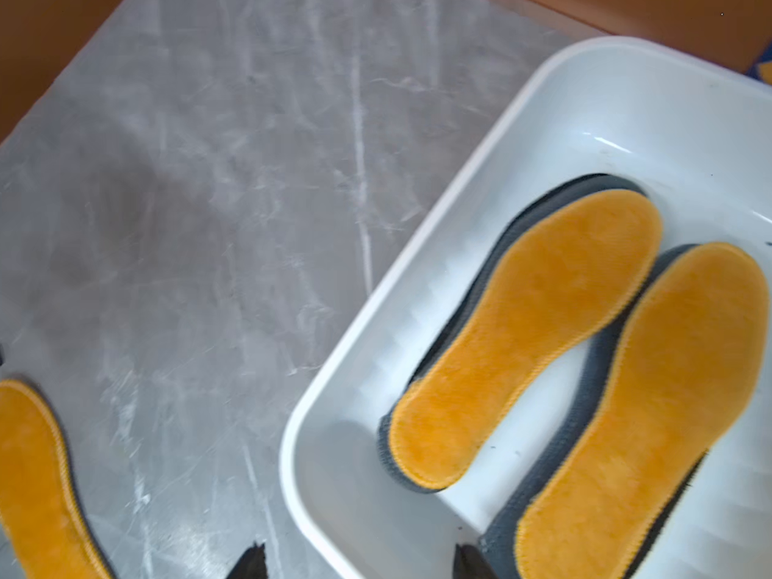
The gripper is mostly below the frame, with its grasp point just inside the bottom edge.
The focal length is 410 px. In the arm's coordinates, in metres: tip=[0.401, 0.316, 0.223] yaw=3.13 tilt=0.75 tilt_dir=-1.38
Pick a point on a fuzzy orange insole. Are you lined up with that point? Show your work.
Fuzzy orange insole: at (687, 362)
Where the gripper would land if it went straight down: (415, 496)
Offset right in the image ~ 0.169 m
Offset up in the image ~ 0.078 m
Image right, in the arm's axes = (cos(yaw), sin(yaw)) = (cos(3.13), sin(3.13)) = (-1.000, 0.012)
Image up, in the arm's axes = (-sin(yaw), cos(yaw)) = (-0.012, -1.000)
Move = offset right * image right + offset up * image up = 0.169 * (-1.000, 0.012) + 0.078 * (-0.012, -1.000) = (-0.170, -0.076) m
Goal = tip + move = (0.401, 0.316) + (-0.170, -0.076) = (0.231, 0.240) m
Distance to move = sqrt((-0.170)**2 + (-0.076)**2) = 0.186 m
Lined up (within 0.02 m)? 0.186 >= 0.02, so no
